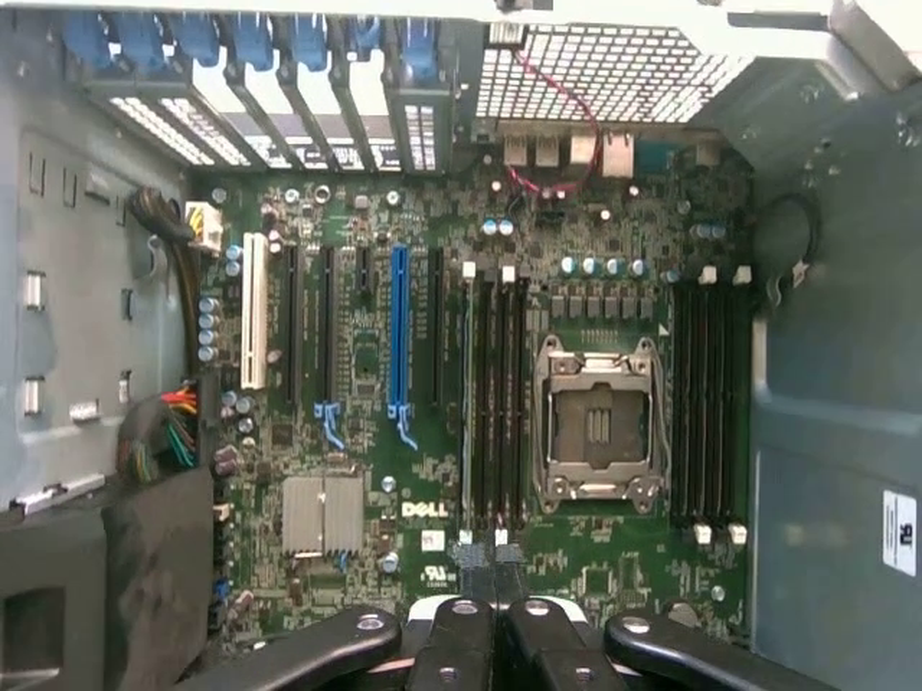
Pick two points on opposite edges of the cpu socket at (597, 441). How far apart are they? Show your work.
True size ≈ 8.6 cm
Endpoints: (597, 353), (597, 500)
Size in pixels = 500 − 353 = 147 px
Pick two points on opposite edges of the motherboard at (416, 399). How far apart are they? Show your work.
True size ≈ 30.8 cm
Endpoints: (222, 404), (746, 392)
Size in pixels = √((746 − 222)² + (404 − 392)²) = 524 px
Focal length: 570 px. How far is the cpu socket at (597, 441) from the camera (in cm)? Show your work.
Depth = focal length × true size ÷ size in pixels = 570 × 8.6 ÷ 147 = 33.3 cm
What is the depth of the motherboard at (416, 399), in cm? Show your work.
Depth = focal length × true size ÷ size in pixels = 570 × 30.8 ÷ 524 = 33.5 cm
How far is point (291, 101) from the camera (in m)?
0.238
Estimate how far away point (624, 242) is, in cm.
33.7
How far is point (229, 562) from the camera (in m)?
0.327
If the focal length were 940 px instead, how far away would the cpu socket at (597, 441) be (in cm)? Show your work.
Depth = focal length × true size ÷ size in pixels = 940 × 8.6 ÷ 147 = 55.0 cm
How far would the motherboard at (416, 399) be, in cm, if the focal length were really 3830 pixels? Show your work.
Depth = focal length × true size ÷ size in pixels = 3830 × 30.8 ÷ 524 = 225.1 cm
